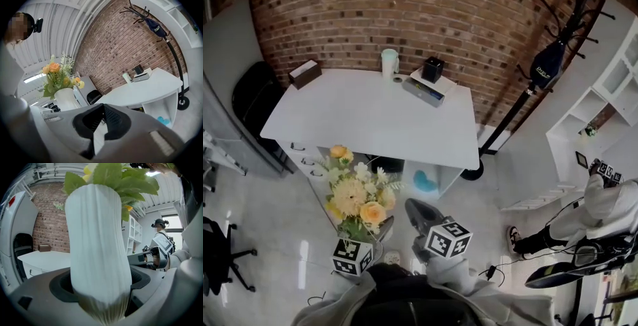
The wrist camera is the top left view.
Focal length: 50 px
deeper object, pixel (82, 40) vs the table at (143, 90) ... pixel (82, 40)
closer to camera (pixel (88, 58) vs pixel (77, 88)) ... pixel (77, 88)
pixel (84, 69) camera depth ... 1.72 metres
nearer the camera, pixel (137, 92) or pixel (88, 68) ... pixel (137, 92)
